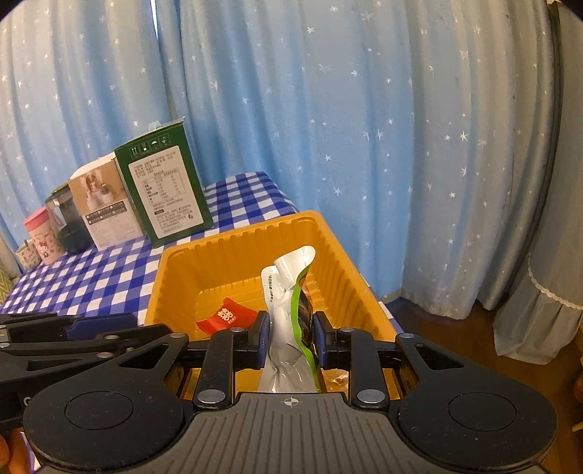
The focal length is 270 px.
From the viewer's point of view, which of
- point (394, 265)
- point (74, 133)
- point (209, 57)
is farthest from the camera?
point (394, 265)

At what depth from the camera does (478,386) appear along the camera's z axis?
2.05 inches

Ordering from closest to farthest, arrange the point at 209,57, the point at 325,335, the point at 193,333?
the point at 325,335
the point at 193,333
the point at 209,57

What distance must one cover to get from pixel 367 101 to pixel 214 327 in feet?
2.22

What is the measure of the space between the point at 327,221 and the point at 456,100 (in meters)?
0.56

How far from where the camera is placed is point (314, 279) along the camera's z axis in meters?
0.34

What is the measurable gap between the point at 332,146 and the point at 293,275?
66.1 centimetres

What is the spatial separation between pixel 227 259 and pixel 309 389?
0.845 ft

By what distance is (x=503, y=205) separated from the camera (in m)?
0.71

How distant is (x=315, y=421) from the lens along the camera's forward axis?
4.9 centimetres

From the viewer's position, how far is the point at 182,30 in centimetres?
49.5

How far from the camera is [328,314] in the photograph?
0.957 feet

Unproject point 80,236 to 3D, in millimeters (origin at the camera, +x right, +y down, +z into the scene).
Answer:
(-502, -38, 514)

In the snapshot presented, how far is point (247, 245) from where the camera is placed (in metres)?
0.34

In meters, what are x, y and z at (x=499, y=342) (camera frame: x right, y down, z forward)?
(0.908, 0.390, 0.879)

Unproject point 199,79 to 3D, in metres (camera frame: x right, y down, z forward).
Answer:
(-0.230, -0.439, 0.570)

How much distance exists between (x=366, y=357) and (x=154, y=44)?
795mm

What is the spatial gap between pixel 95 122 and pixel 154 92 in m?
0.26

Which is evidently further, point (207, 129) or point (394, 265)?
point (394, 265)

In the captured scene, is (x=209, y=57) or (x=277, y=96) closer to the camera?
(x=209, y=57)

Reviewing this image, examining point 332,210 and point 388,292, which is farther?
point 388,292

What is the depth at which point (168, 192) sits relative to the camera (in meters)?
0.43

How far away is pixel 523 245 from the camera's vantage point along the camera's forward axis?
79.6 cm
